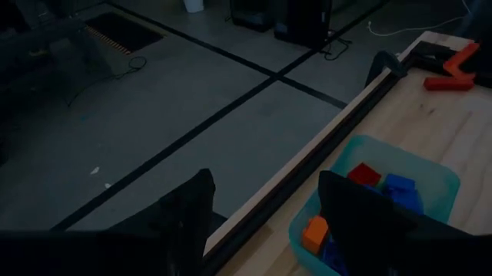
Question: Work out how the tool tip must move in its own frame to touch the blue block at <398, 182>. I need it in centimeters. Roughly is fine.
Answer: Right: 18 cm, down: 10 cm and forward: 18 cm

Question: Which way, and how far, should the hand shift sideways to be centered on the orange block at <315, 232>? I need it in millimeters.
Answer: Right: 68 mm

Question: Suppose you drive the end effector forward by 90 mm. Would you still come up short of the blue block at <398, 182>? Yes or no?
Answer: Yes

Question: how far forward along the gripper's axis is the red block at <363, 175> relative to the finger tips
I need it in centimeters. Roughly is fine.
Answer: 21 cm

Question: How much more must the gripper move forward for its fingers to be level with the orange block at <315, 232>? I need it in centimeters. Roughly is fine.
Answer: 14 cm

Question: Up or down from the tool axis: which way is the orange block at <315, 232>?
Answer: Down

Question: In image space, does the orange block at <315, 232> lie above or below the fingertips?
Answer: Below

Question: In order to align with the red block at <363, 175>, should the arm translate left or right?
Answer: Right

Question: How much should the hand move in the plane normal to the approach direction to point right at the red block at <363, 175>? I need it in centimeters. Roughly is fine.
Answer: Right: 15 cm and down: 11 cm

